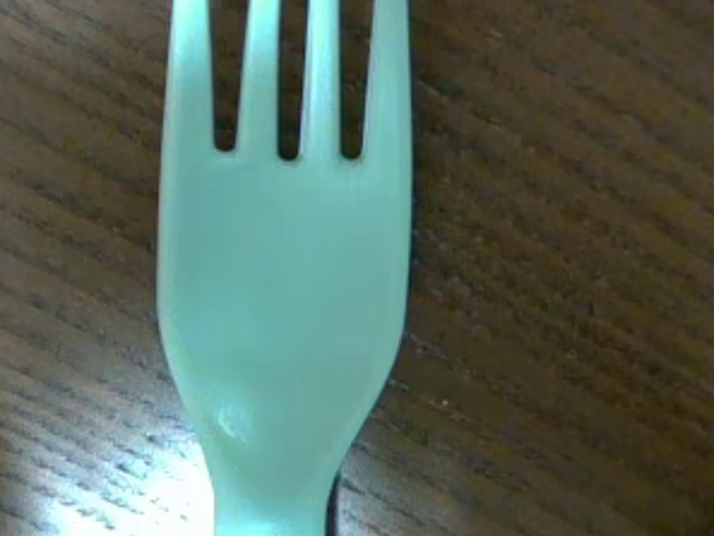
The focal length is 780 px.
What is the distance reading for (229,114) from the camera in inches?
3.10

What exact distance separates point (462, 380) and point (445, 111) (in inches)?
1.20

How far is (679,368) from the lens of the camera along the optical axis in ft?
0.295

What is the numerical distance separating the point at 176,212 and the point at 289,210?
12 mm

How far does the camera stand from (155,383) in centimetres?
8.9

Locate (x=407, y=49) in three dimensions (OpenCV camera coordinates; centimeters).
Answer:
(0.5, -2.2, 7.8)

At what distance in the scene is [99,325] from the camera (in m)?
0.087

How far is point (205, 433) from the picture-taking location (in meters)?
0.085

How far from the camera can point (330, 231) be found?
0.263 ft

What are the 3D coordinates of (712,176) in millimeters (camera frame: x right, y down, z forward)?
(38, -10, 84)

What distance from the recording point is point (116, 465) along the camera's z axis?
0.092m

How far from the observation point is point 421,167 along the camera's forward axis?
8.3cm

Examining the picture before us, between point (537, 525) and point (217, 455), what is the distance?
0.132 feet

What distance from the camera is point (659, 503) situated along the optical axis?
9.5cm

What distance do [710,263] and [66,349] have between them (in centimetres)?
7.3

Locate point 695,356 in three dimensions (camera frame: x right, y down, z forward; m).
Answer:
(0.039, 0.010, 0.090)

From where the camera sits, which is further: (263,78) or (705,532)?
(705,532)

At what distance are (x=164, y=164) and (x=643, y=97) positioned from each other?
0.163 ft

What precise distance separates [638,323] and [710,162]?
0.019m
